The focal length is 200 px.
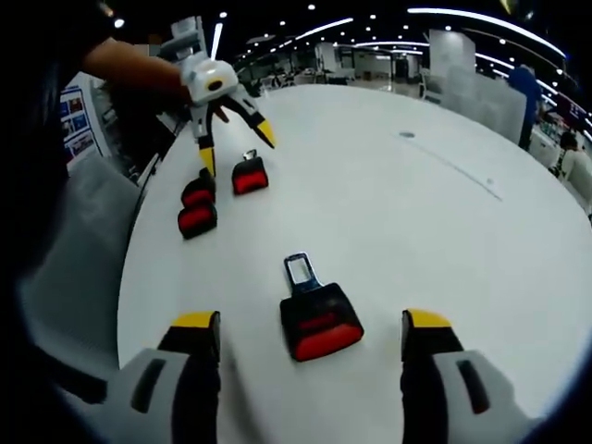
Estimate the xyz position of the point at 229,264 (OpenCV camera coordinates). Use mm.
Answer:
(-74, 37, 188)

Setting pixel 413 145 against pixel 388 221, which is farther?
pixel 413 145

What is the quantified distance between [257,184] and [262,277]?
13.9 cm

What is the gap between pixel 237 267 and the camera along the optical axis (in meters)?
0.184

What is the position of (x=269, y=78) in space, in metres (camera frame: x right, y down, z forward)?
(-0.910, -4.179, 4.245)

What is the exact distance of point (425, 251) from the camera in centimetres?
16.5

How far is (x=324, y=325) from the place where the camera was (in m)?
0.107

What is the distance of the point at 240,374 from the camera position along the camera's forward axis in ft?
0.368

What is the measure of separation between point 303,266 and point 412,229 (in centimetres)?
12.1

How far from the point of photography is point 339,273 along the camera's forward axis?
0.165 meters

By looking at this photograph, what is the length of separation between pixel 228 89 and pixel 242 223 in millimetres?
210

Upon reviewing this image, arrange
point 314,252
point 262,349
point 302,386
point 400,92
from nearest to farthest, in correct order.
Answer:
point 302,386, point 262,349, point 314,252, point 400,92

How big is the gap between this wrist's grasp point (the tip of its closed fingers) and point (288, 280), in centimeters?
4.7

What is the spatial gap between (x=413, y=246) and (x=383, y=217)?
48 mm

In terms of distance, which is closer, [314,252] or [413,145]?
[314,252]

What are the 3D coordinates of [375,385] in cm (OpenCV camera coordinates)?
(5.0, 10.9, 9.6)

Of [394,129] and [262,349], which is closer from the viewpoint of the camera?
[262,349]

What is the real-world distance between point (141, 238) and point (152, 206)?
94 millimetres

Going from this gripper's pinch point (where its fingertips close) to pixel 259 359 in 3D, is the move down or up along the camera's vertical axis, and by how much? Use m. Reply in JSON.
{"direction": "down", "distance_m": 0.037}

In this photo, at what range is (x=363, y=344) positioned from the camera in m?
0.120

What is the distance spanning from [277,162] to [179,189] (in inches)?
7.97

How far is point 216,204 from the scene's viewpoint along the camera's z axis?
0.264 meters

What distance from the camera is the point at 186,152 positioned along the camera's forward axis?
502mm

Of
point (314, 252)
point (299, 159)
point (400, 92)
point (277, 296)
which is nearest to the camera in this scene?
point (277, 296)

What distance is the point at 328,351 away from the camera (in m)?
0.106

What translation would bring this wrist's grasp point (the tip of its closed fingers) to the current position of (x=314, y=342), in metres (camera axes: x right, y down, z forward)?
(0.003, 0.007, -0.022)

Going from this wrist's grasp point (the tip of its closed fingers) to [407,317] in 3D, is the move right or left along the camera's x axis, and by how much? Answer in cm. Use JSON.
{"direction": "right", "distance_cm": 4.4}
